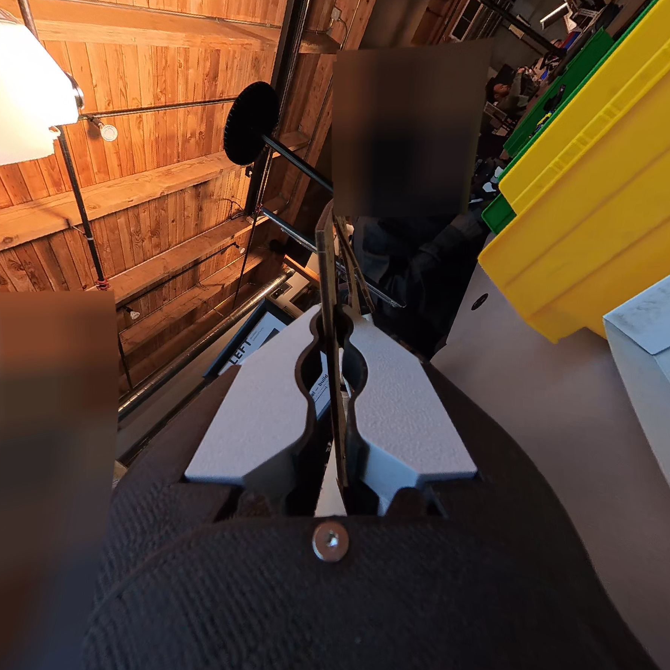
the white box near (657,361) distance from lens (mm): 154
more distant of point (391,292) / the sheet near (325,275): point (391,292)
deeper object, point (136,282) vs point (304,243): point (136,282)
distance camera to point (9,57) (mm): 1184
